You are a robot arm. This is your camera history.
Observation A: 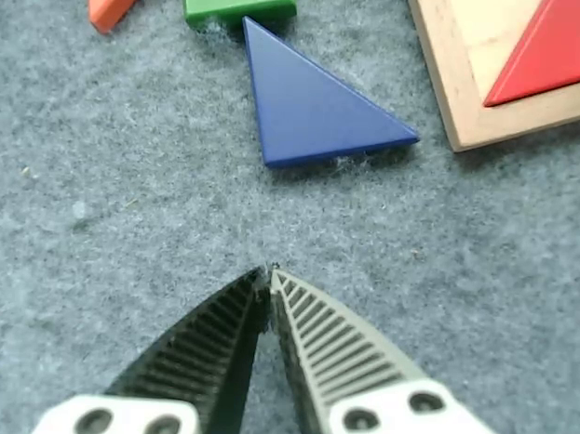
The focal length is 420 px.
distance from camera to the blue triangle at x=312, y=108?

12.6 cm

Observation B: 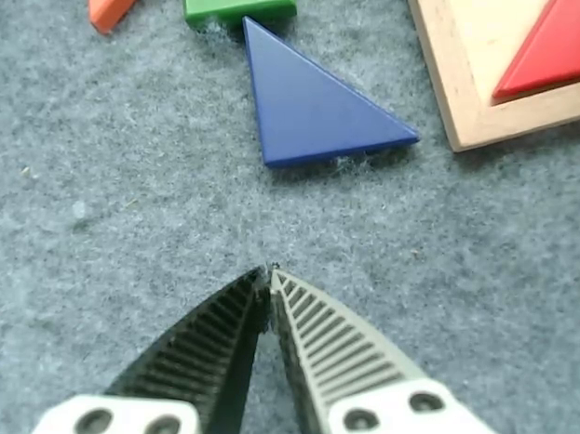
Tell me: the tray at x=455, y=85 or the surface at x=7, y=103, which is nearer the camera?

the tray at x=455, y=85

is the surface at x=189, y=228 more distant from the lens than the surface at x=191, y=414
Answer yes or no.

yes

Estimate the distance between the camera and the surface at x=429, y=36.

12.4 cm

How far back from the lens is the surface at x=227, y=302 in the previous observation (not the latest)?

11.3 cm

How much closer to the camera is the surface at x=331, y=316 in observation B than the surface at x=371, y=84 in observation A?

3.3 cm

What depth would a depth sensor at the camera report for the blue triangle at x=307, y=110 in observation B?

12.6 cm

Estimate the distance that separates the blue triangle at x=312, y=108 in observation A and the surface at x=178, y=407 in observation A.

8.8 cm

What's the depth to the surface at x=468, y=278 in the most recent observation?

12.8 cm

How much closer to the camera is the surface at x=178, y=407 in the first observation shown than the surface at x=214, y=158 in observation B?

6.5 cm

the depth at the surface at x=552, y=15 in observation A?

12.0 cm

